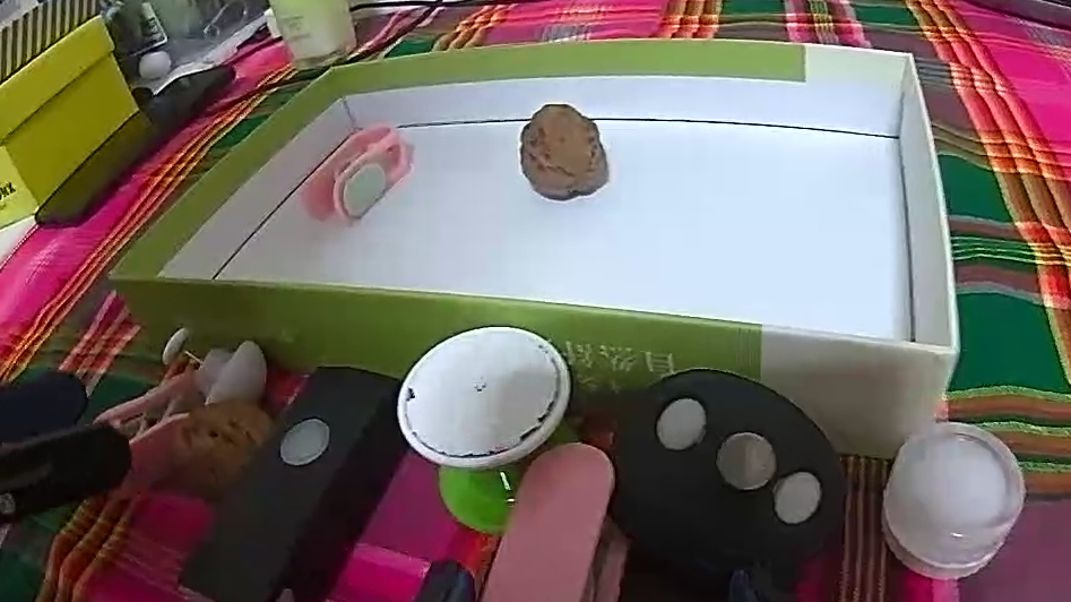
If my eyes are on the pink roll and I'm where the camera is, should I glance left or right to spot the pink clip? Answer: left
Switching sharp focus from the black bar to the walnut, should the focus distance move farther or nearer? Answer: farther
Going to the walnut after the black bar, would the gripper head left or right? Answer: right
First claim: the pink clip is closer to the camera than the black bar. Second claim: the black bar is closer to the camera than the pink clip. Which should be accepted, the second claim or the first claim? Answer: the second claim
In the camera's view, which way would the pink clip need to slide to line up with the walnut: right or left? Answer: right
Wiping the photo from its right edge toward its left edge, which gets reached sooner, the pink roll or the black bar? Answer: the pink roll
